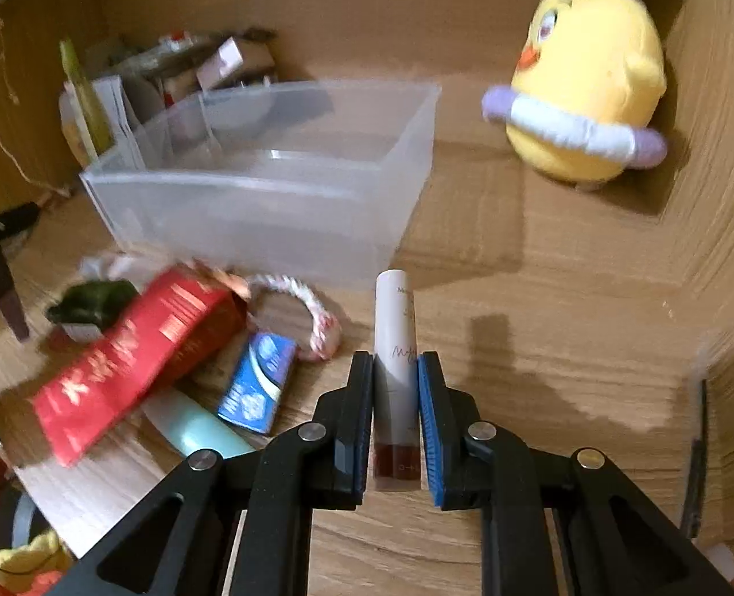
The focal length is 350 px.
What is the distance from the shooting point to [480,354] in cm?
16.9

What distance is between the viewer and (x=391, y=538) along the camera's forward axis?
11.7 cm

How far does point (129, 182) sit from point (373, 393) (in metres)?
0.21

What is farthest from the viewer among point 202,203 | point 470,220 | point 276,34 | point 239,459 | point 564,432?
point 276,34

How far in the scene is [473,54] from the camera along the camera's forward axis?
0.997 ft

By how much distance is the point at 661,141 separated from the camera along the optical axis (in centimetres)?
16.7

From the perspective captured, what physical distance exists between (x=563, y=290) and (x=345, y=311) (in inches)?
5.08

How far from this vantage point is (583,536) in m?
0.05

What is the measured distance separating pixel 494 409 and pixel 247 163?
0.32 meters

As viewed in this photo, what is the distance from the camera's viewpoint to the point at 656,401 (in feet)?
0.43

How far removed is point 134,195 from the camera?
0.20 m

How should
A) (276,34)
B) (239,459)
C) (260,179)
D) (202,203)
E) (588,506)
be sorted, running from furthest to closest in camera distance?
(276,34) → (202,203) → (260,179) → (239,459) → (588,506)

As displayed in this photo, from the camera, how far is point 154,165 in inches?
10.82

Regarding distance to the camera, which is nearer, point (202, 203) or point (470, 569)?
point (470, 569)

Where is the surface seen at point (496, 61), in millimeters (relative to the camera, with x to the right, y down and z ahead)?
(136, -254, 300)

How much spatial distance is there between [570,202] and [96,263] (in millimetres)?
387

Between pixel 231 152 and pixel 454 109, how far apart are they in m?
0.26

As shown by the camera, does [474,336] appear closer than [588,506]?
No

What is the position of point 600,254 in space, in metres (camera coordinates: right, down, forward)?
(0.159, -0.028, 0.204)

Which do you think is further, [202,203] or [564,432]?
[202,203]

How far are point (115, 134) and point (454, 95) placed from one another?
1.419 ft

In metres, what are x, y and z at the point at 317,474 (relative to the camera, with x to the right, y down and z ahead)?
(-0.012, 0.039, 0.072)

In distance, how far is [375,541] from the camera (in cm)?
11.7
